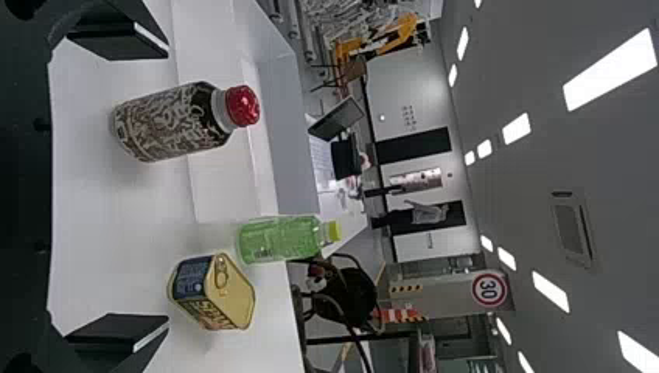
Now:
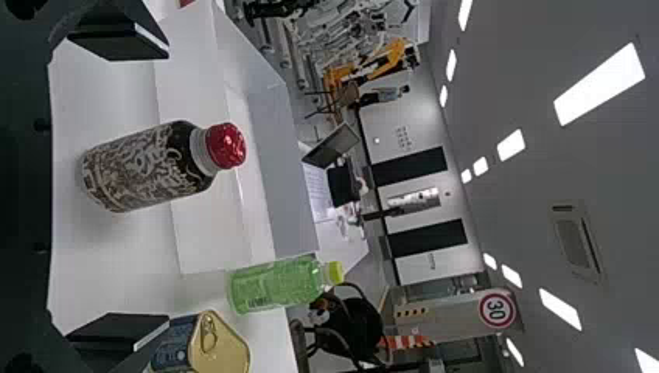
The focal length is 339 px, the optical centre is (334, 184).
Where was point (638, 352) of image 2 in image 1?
[620, 334]
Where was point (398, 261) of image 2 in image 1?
[396, 239]
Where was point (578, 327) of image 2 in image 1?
[566, 309]
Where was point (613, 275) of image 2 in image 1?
[604, 261]
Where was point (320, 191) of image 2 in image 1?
[324, 163]
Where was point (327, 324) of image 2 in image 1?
[323, 291]
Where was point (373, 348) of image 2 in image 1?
[367, 316]
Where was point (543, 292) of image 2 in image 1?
[535, 275]
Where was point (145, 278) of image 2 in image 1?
[166, 222]
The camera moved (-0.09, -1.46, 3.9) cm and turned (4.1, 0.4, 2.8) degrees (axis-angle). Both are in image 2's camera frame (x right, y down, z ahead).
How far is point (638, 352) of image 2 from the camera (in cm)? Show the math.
Same point in image 1: (620, 334)
Lens distortion: small
Without the rotation = (620, 334) rotated by (-4.1, -0.4, -2.8) degrees = (633, 348)
Shift in x = 633 - 638 = -5 px, too small to triangulate
Estimated depth ≈ 305.9 cm
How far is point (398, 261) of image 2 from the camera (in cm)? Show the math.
Same point in image 1: (396, 239)
Lens distortion: small
Without the rotation = (396, 239) rotated by (-4.1, -0.4, -2.8) degrees = (398, 261)
Shift in x = 398 - 398 = 0 px, too small to triangulate
Estimated depth ≈ 875.6 cm
